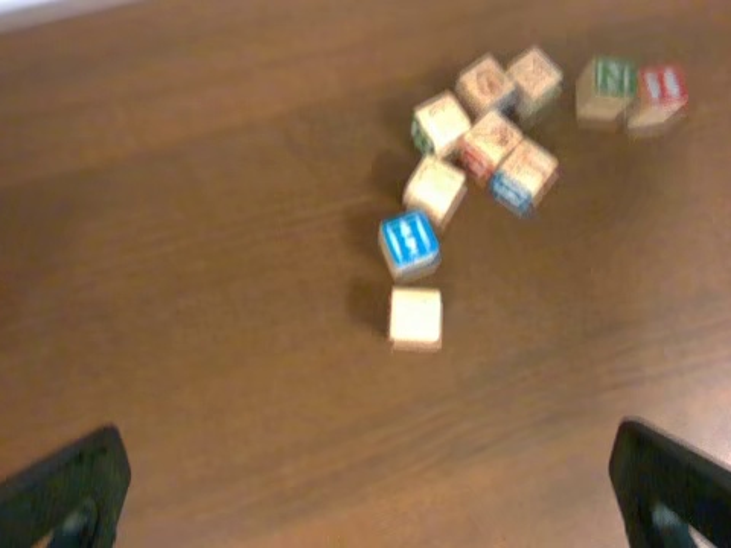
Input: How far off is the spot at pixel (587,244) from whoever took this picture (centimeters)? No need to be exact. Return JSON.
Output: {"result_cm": 36}
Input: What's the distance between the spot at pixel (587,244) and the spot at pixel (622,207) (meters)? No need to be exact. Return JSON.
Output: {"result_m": 0.04}
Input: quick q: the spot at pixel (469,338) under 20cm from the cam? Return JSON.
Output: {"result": false}
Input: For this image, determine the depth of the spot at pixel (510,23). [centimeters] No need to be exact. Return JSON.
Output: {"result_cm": 40}
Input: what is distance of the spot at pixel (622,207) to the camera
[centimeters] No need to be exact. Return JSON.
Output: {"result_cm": 36}
